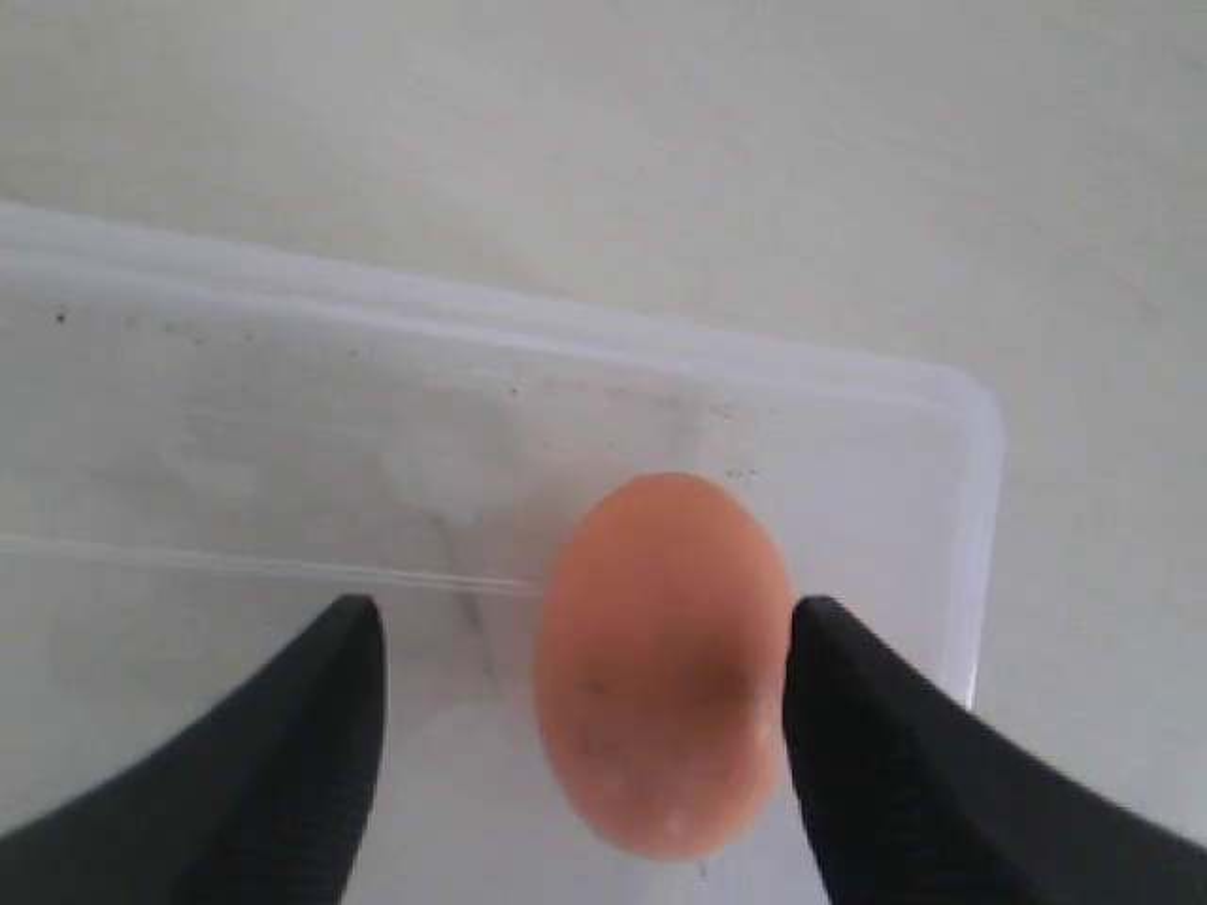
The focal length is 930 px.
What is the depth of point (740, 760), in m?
0.132
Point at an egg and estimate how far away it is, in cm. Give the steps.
Pixel: (662, 660)
Endpoints: (647, 857), (674, 473)
Size in pixels = sqrt((674 - 647)^2 + (857 - 473)^2) = 385 px
Physical size: about 5.6 cm
Depth = focal length * physical size / size in pixels = 930 * 5.6 / 385 = 13.5 cm
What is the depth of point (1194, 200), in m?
0.210
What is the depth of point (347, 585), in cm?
16.1
